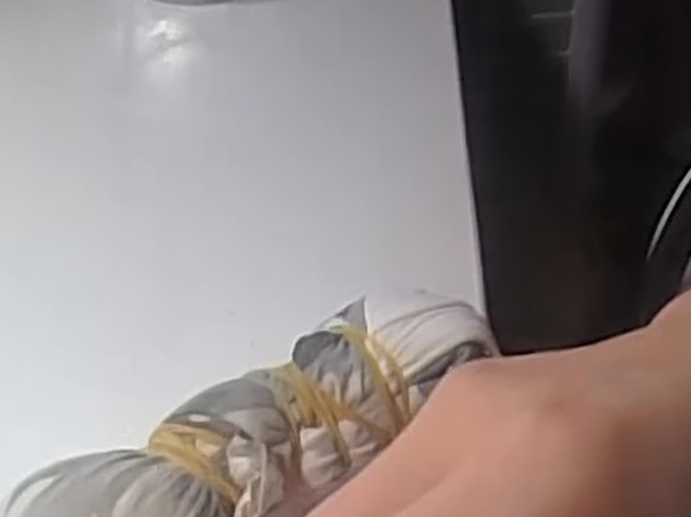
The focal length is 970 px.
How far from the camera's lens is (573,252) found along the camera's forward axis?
1.034m

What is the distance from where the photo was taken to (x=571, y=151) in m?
0.960

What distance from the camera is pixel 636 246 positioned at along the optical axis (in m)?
1.037

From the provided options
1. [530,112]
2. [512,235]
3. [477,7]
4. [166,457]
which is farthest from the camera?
[512,235]

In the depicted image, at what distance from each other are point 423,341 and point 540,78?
2.136ft

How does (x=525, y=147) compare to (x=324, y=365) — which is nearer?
(x=324, y=365)

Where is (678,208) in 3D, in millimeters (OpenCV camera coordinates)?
(289, -43, 841)

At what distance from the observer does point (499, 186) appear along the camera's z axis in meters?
0.974

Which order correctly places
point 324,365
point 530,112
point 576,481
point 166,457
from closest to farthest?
point 576,481
point 166,457
point 324,365
point 530,112

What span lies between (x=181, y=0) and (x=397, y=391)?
1.164 feet

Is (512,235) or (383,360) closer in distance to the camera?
(383,360)

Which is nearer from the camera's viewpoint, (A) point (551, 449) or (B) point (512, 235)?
(A) point (551, 449)

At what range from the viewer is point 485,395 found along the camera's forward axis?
0.166m

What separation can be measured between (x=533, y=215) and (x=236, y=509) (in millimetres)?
795

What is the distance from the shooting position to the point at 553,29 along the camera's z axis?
0.831 metres

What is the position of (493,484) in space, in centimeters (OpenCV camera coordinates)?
(2.3, 3.5, 15.0)

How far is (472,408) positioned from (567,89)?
2.534ft

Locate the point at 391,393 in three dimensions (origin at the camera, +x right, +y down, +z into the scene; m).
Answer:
(0.013, 0.038, 0.272)

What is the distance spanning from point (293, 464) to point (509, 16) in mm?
637

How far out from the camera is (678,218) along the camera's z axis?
847 mm

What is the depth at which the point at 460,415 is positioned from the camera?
16.5cm

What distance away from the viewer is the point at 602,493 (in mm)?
148

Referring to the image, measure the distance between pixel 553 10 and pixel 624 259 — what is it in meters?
0.336
